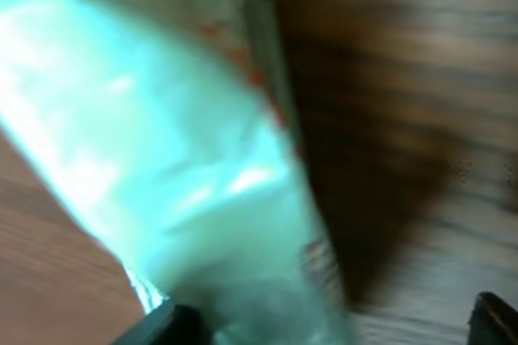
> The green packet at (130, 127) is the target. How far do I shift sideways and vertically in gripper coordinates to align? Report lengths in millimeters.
Left: 34 millimeters, up: 37 millimeters
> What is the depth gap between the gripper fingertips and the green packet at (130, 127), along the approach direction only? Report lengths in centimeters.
About 0.6 centimeters
